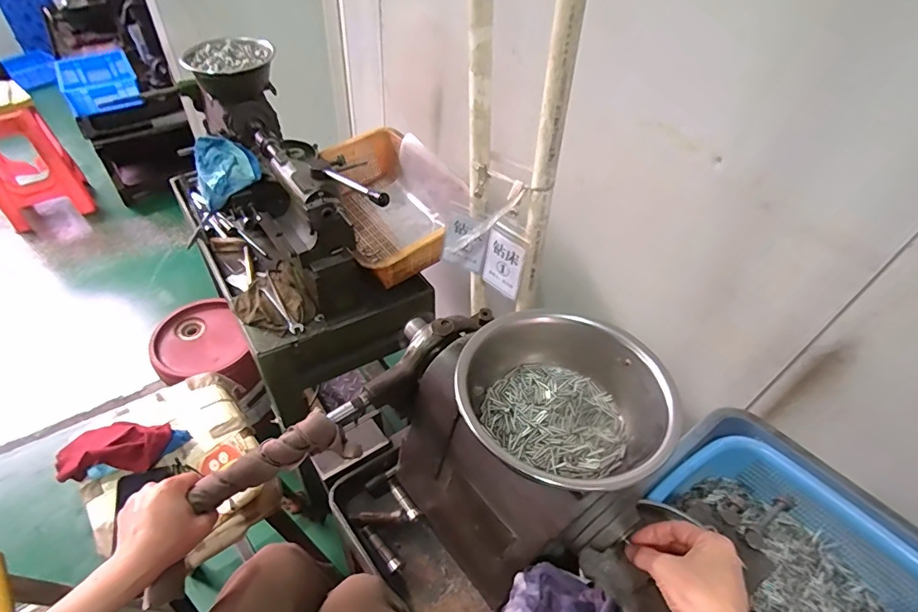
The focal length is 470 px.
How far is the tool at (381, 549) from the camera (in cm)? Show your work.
Opposite edges: (367, 525), (398, 572)
True span across the line of sight ~ 7.6 cm
Apparent span = sqrt((398 - 367)**2 + (572 - 525)**2) = 56 px
Distance = focal length * true span / apparent span = 470 * 7.6 / 56 = 63.8 cm
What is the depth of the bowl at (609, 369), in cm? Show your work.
Opposite edges: (456, 401), (679, 402)
True span across the line of sight ~ 19.6 cm
Apparent span = sqrt((679 - 456)**2 + (402 - 401)**2) = 223 px
Distance = focal length * true span / apparent span = 470 * 19.6 / 223 = 41.3 cm
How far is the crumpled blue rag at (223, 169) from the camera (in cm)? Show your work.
Opposite edges: (214, 135), (214, 212)
True span across the line of sight ~ 14.3 cm
Apparent span = 212 - 135 = 77 px
Distance = focal length * true span / apparent span = 470 * 14.3 / 77 = 87.3 cm
